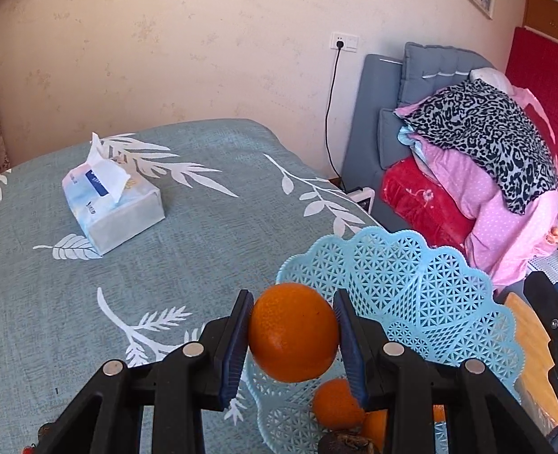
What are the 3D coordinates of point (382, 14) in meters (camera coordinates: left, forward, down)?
(-0.537, 1.073, -1.139)

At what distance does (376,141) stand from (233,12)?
969 mm

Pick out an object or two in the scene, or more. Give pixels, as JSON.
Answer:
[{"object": "counter", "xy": [50, 298]}]

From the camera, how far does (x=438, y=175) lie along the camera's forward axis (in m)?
1.129

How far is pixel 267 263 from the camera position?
0.900ft

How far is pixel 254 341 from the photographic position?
0.099m

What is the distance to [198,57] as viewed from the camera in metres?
0.879

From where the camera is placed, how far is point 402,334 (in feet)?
0.699

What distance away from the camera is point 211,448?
14.1cm

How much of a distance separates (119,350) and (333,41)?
139.1 cm

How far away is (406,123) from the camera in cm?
123.1

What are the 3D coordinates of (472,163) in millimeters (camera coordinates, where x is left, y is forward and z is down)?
(-820, 941, -271)

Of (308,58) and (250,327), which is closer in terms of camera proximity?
(250,327)

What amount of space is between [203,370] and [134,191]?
241 millimetres

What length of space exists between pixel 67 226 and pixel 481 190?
1.287 meters

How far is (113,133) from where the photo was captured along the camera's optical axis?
2.895ft

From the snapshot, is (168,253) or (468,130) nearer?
(168,253)

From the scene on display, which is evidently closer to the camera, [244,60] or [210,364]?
[210,364]
